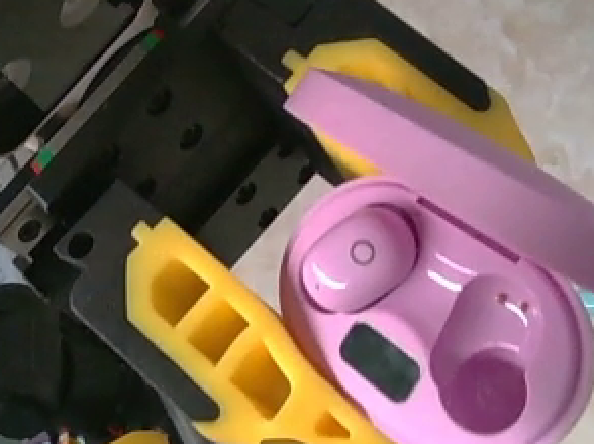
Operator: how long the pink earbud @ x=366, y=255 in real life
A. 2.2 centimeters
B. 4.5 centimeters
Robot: A. 2.2 centimeters
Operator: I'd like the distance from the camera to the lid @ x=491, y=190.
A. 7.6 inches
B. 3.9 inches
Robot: B. 3.9 inches
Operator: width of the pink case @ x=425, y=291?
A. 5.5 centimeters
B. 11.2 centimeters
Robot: A. 5.5 centimeters
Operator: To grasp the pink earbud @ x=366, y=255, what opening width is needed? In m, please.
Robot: 0.015 meters
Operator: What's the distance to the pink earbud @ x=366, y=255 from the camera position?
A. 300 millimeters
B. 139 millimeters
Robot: B. 139 millimeters
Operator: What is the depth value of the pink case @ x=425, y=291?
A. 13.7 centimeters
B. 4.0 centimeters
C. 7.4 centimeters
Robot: A. 13.7 centimeters
